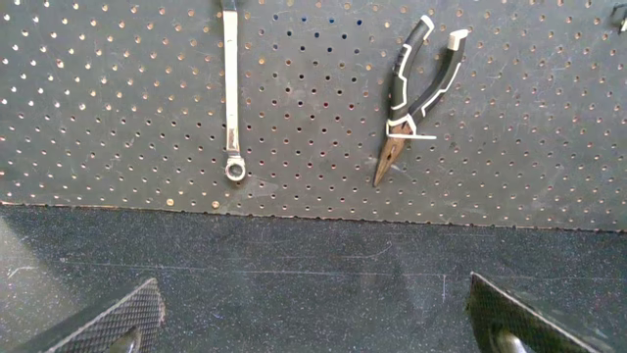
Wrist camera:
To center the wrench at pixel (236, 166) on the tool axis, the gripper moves 92 mm left and 70 mm down.
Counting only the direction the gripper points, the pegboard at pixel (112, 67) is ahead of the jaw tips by 239 mm.
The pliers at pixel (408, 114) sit 263 mm from the gripper's fingertips.
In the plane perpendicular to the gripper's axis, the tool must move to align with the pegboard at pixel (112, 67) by 206 mm left and 33 mm up.
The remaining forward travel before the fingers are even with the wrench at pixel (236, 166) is 239 mm.
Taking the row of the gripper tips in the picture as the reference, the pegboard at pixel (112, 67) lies above it.
